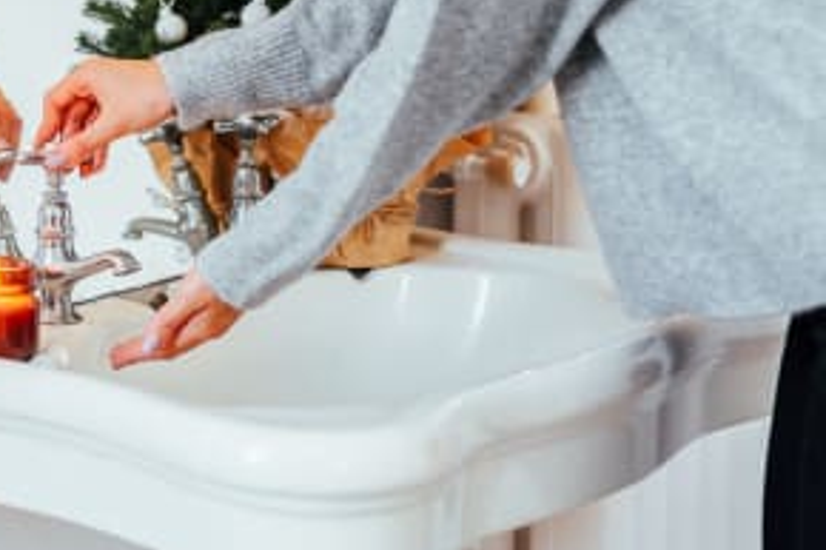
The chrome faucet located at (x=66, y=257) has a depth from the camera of 209.8 centimeters.
